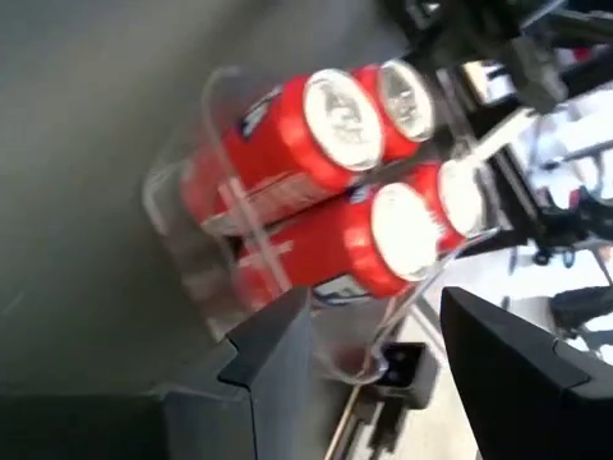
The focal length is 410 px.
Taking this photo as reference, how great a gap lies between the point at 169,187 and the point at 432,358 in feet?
0.800

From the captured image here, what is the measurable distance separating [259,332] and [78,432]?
4.2 cm

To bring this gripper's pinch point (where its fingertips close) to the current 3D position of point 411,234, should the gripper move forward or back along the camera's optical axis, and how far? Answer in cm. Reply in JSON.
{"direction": "forward", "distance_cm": 11.9}

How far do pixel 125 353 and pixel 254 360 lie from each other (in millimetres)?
202

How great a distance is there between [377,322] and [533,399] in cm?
32.4

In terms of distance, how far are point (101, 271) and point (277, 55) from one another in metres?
0.249

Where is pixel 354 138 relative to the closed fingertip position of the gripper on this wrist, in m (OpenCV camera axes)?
(0.007, -0.068, 0.108)

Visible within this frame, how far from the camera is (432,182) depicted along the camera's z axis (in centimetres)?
25.2

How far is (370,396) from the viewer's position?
1.091 ft

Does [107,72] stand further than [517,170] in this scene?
No

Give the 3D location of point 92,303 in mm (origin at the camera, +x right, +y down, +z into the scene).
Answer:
(-117, 40, 234)

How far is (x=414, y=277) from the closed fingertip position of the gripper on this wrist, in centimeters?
12.0

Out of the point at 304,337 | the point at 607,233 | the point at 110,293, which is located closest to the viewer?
the point at 304,337

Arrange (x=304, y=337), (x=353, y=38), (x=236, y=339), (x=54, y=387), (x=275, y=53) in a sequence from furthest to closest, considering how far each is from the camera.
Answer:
(x=353, y=38) → (x=275, y=53) → (x=54, y=387) → (x=304, y=337) → (x=236, y=339)

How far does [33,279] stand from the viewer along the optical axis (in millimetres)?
220

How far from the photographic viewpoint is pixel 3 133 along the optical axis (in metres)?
0.228

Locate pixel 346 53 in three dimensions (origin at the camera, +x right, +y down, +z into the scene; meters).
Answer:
(0.046, -0.198, 0.461)

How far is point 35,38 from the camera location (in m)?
0.250

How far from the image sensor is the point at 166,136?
0.950 ft

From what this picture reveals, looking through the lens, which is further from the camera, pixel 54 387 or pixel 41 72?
pixel 41 72

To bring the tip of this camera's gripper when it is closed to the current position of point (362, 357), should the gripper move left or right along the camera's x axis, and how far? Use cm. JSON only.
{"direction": "right", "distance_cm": 3.0}

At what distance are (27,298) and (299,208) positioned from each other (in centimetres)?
14.6

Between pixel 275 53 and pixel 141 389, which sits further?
pixel 275 53

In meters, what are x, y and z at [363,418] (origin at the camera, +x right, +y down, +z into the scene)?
(0.046, 0.152, 0.329)

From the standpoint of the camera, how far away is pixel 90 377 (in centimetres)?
22.5

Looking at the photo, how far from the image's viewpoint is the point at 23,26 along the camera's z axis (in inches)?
9.74

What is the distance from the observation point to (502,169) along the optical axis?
2.088ft
